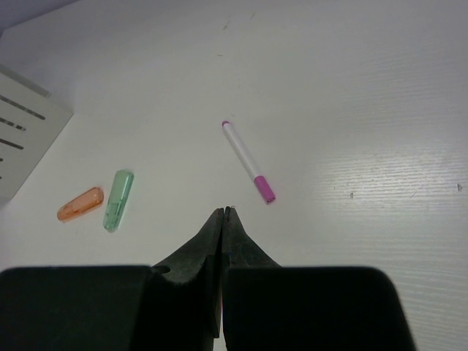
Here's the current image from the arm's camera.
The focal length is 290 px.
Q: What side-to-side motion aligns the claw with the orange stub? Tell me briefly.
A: Roughly 201 mm to the left for the orange stub.
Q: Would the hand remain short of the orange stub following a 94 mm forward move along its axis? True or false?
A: true
